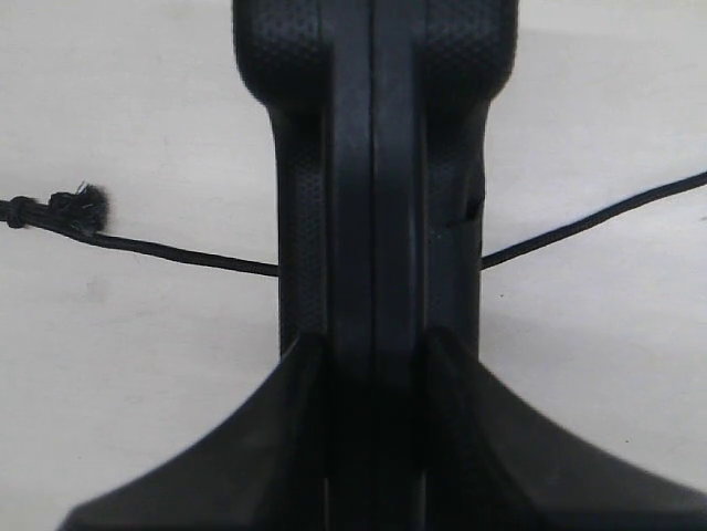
Is the spot at column 486, row 291 or the spot at column 502, row 406 the nearer one? Tell me briefly.
The spot at column 502, row 406, by the look of it.
Check whether the spot at column 628, row 295 lies at a greater depth than the spot at column 382, row 281. True or false?
true
If you stretched a string from the spot at column 382, row 281 straight to the spot at column 201, row 184, how long would it be? Roughly is fine. Tell me briefly.
Looks like 25 centimetres.
